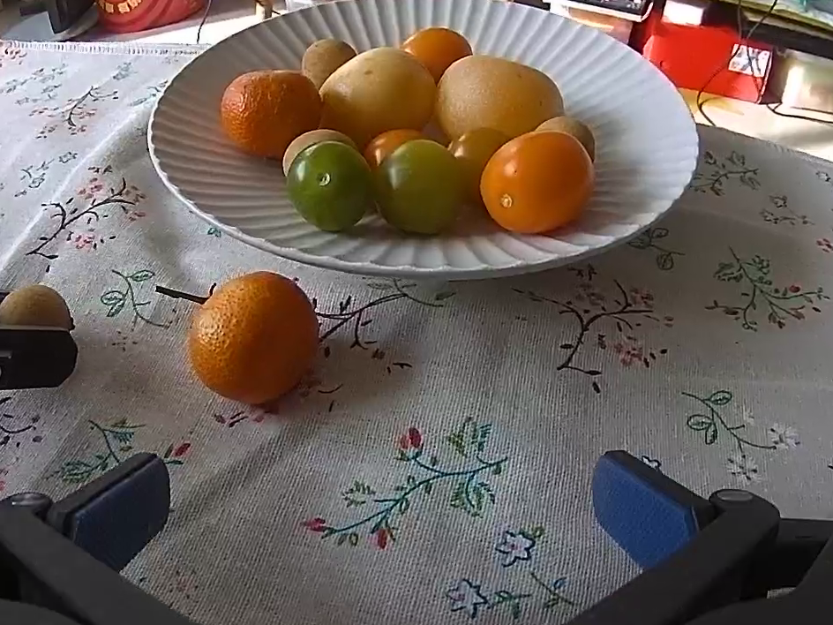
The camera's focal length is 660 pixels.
the on-screen vertical direction for getting the plate at (652, 130) to the orange at (252, 337) is down
the way the plate at (652, 130) has to move sideways to be horizontally centred in the shot: left.
For the plate at (652, 130) to get to the orange at (252, 337), it must be dragged across the image to the left.
